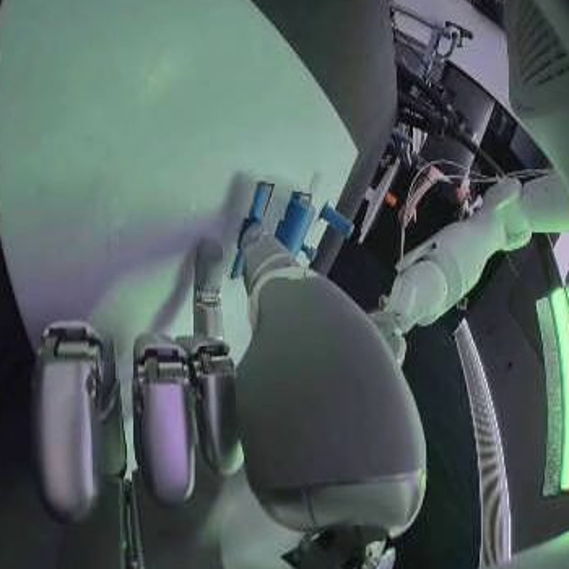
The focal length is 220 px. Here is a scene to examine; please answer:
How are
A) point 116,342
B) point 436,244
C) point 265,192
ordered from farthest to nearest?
point 436,244 → point 265,192 → point 116,342

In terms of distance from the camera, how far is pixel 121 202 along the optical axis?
66mm

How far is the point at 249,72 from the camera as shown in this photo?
0.297ft

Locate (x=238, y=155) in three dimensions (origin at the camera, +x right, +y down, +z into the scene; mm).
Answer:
(-24, -58, 114)

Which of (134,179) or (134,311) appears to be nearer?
(134,179)

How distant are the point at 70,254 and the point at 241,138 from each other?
94 mm

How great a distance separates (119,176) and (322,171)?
0.706ft

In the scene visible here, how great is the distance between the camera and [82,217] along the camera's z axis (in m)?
0.054

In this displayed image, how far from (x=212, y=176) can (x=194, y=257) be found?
39 millimetres

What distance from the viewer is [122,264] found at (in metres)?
0.078

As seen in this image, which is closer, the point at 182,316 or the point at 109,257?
the point at 109,257

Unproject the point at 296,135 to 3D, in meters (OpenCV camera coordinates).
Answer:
(0.012, -0.091, 0.157)

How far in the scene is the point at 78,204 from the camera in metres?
0.051

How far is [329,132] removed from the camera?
0.672 feet

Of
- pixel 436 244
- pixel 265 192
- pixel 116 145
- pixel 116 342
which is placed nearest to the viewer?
pixel 116 145

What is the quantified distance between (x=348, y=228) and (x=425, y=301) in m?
0.221

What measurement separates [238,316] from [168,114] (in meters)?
0.169

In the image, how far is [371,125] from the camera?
34.6 cm

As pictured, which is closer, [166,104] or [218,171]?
[166,104]

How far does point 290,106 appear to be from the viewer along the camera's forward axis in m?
0.132

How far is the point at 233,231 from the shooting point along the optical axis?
143 millimetres

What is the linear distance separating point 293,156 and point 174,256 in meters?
0.113

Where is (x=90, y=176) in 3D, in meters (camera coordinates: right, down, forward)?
(-0.062, -0.031, 0.051)
